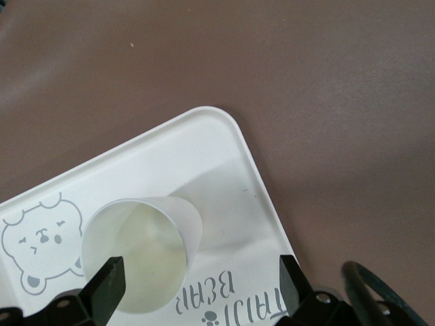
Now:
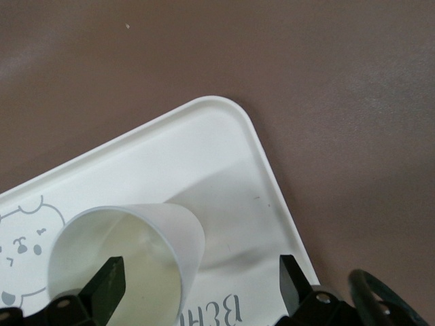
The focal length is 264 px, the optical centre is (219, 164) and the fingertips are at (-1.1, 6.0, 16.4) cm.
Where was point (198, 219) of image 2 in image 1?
[196, 209]
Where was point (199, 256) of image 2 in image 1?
[198, 239]
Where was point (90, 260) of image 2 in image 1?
[110, 246]
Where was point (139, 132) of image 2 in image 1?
[144, 137]
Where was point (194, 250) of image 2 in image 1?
[194, 232]
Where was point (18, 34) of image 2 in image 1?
[34, 52]
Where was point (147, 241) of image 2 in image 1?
[154, 228]
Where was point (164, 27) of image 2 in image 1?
[164, 46]
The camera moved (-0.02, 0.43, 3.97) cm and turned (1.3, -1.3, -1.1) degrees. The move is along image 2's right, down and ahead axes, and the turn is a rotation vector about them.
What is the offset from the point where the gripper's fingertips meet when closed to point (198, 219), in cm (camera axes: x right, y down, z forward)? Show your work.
In image 1: (196, 209)
Lens distortion: small
Corrected for the turn = (196, 209) rotated by (-1.3, 1.3, 1.1) degrees = (201, 215)
Shift in y = 215 - 219 = -4 px, too small to triangulate
Depth by eye ~ 20.7 cm
Right of the camera = (x - centre x) * depth / focal length = (198 - 219) * 20.7 / 264 = -1.6 cm
Down from the camera = (y - centre y) * depth / focal length = (219 - 164) * 20.7 / 264 = 4.3 cm
From the fingertips = (right, down, depth) - fingertips = (-1.6, 4.3, 20.7) - (-1.1, 6.0, 16.4) = (-0.5, -1.7, 4.3) cm
Is that point where the fingertips would close? no
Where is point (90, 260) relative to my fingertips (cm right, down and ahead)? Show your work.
In image 1: (110, 246)
Lens distortion: small
Corrected for the turn = (110, 246) rotated by (-1.3, 1.3, 1.1) degrees = (115, 250)
Shift in x = 115 - 90 = 25 px
Pixels from centre = 115 - 219 = -104 px
Depth = (focal length * move right - pixels from centre * move ahead) / shift = (264 * (-0.02) - (-104) * 3.97) / 25 = (-5.28 - (-412.88)) / 25 = 407.6 / 25 = 16.3 cm
Right of the camera = (x - centre x) * depth / focal length = (90 - 219) * 16.3 / 264 = -8.0 cm
Down from the camera = (y - centre y) * depth / focal length = (260 - 164) * 16.3 / 264 = 5.9 cm
From the fingertips = (right, down, depth) - fingertips = (-8.0, 5.9, 16.3) - (-1.1, 6.0, 16.4) = (-6.9, -0.1, -0.1) cm
Is that point where the fingertips would close? no
